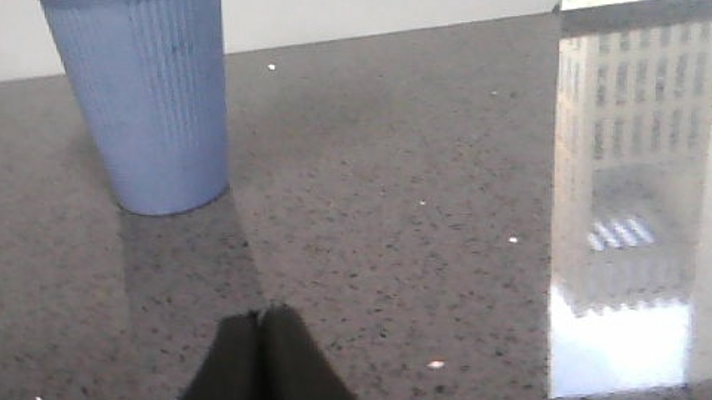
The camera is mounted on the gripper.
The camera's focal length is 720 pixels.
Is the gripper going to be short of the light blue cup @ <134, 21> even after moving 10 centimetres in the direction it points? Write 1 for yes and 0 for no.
1
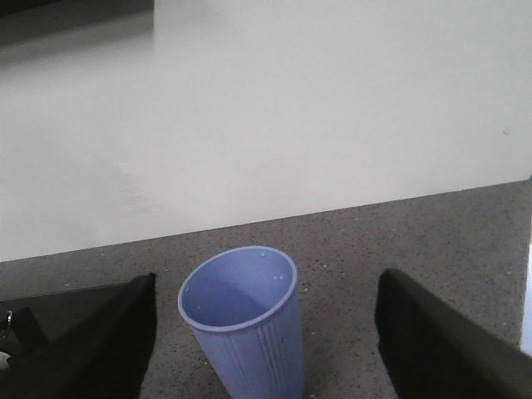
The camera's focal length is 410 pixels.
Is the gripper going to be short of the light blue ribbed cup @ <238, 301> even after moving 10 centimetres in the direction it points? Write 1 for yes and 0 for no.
1
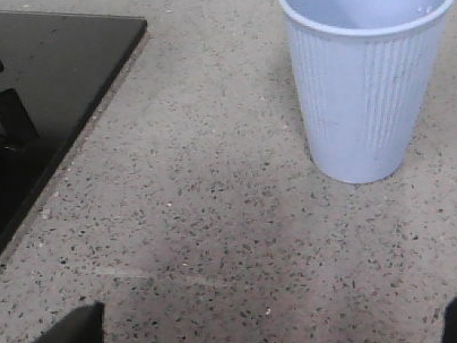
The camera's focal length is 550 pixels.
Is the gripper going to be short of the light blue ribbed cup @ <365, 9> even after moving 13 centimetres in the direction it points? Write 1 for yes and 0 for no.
1
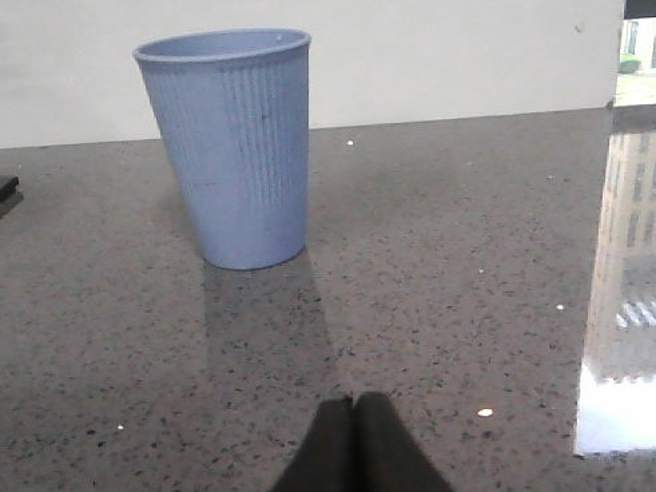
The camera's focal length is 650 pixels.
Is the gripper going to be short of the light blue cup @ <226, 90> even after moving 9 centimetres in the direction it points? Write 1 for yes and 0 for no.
1
